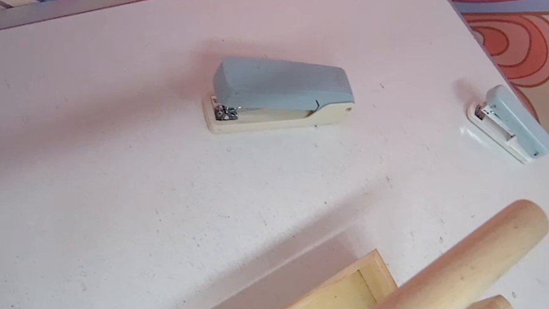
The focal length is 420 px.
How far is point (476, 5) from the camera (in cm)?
66.4
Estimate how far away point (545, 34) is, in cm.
59.9
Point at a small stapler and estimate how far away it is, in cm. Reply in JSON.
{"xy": [268, 95], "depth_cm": 37.7}
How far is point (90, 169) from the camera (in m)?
0.348
